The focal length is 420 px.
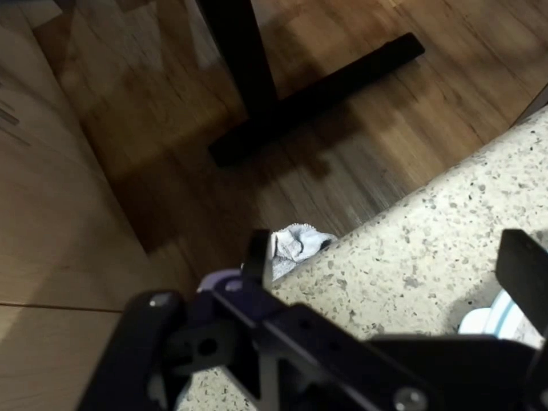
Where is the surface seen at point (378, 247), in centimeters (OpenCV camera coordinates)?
(6.4, 2.6, 25.4)

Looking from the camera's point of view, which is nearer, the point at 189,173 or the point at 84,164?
the point at 84,164

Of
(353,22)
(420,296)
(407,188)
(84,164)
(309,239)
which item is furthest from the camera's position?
(353,22)

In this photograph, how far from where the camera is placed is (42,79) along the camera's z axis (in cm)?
115.4

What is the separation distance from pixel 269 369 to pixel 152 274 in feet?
3.234

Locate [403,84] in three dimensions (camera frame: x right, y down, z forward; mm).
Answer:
(392, -365, 1235)

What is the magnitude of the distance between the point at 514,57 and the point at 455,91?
0.214 metres

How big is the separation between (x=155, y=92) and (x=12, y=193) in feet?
2.510

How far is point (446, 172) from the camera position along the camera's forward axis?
0.873ft

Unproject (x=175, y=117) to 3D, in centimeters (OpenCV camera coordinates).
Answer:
(-30.0, -27.2, 131.9)

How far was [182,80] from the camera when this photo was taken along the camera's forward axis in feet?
4.451

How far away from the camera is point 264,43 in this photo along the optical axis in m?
1.366

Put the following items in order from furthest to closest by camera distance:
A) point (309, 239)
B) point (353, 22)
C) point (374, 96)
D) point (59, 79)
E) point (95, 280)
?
point (59, 79) → point (353, 22) → point (374, 96) → point (95, 280) → point (309, 239)

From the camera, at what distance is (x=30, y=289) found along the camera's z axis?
0.568 meters

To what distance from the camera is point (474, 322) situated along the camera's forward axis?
0.222m

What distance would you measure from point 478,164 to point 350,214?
0.883m

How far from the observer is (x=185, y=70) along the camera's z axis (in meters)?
1.368

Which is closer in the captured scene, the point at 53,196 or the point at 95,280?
the point at 95,280

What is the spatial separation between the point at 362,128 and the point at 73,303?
87.8 cm

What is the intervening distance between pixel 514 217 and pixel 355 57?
3.794 feet

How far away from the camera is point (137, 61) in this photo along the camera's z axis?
140.3 cm

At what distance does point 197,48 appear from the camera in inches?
54.67

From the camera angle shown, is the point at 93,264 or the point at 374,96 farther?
the point at 374,96
